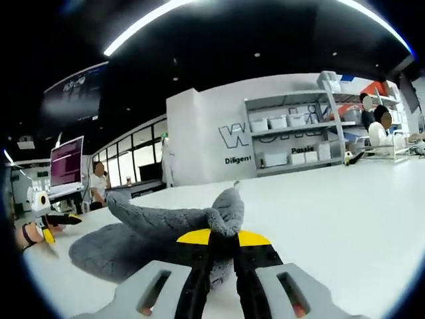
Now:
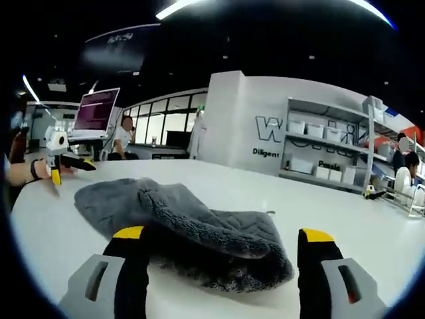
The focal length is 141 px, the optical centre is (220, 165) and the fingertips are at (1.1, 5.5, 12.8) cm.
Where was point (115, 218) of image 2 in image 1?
[115, 261]
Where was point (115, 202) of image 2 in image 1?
[108, 247]
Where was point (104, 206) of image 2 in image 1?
[100, 254]
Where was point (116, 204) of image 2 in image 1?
[110, 248]
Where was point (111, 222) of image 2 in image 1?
[113, 265]
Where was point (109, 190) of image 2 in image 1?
[99, 238]
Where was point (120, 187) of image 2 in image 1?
[108, 233]
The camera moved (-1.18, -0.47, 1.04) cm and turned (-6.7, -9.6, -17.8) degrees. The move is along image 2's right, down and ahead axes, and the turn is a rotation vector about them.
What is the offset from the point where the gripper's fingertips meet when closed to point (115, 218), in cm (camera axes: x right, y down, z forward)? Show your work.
Same point in image 1: (115, 261)
Lens distortion: too large to triangulate
Depth: about 14.3 cm
Right of the camera: about -14.6 cm
Down from the camera: about 7.3 cm
Offset = (right, down, depth) - fingertips = (-14.6, 7.3, 14.3) - (1.1, 5.5, 12.8) = (-15.7, 1.8, 1.5) cm
Between the fingers? no
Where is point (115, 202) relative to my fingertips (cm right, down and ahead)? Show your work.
Same point in image 1: (108, 247)
Lens distortion: too large to triangulate
Depth: about 18.4 cm
Right of the camera: about -18.0 cm
Down from the camera: about 6.2 cm
Offset = (right, down, depth) - fingertips = (-18.0, 6.2, 18.4) - (1.1, 5.5, 12.8) = (-19.1, 0.7, 5.6) cm
Between the fingers? no
